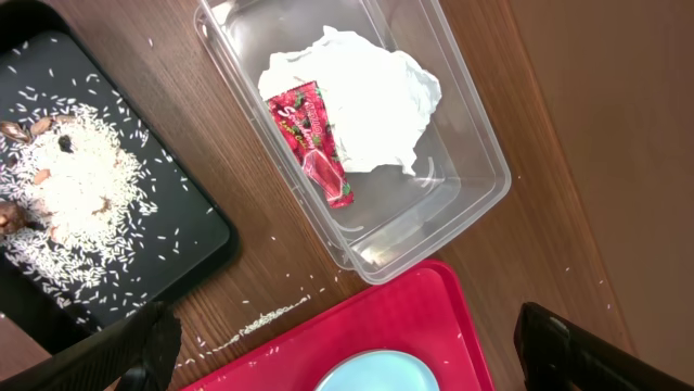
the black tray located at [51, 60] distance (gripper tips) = 15.1 in
